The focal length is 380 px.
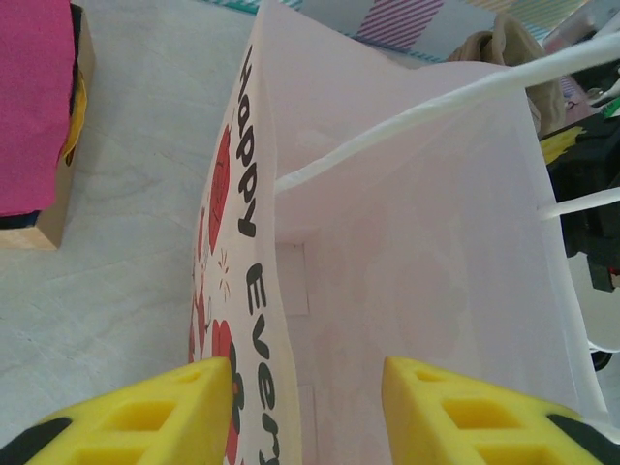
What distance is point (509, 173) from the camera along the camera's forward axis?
0.503 feet

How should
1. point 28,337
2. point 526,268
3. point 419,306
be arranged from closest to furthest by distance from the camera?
point 526,268 < point 419,306 < point 28,337

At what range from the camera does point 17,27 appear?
0.305 m

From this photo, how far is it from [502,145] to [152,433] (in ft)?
0.523

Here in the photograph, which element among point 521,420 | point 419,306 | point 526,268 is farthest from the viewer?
point 419,306

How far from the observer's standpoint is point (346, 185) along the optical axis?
0.257 metres

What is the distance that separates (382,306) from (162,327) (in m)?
0.191

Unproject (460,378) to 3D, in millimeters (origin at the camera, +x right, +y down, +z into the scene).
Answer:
(32, 30, 77)

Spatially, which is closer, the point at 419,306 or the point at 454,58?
the point at 419,306

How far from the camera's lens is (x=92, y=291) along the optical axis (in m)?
0.313

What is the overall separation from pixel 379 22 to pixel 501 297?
0.473 meters

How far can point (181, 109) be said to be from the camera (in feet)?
1.288

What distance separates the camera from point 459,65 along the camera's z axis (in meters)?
0.142

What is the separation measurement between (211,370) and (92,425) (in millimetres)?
24

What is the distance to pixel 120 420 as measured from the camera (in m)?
0.066

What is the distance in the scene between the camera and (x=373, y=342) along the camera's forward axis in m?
0.252

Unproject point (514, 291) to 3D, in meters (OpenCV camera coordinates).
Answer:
(0.082, 0.022, 0.147)

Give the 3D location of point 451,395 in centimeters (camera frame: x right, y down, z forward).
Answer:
(2.7, 3.0, 7.0)

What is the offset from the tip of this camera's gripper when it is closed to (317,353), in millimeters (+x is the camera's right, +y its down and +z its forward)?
(11, 75, 258)

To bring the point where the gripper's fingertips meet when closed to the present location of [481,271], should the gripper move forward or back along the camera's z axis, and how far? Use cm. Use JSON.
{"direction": "forward", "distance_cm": 7.2}

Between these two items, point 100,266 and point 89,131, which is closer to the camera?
point 100,266

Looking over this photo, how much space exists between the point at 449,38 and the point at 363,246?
1.399 feet

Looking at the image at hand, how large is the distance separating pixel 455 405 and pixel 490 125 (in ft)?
0.435

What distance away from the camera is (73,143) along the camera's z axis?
0.999 ft

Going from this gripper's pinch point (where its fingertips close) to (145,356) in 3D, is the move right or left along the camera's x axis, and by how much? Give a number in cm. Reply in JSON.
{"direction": "left", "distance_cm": 13.1}

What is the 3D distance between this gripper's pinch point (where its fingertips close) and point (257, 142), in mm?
63

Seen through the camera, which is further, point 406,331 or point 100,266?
point 100,266
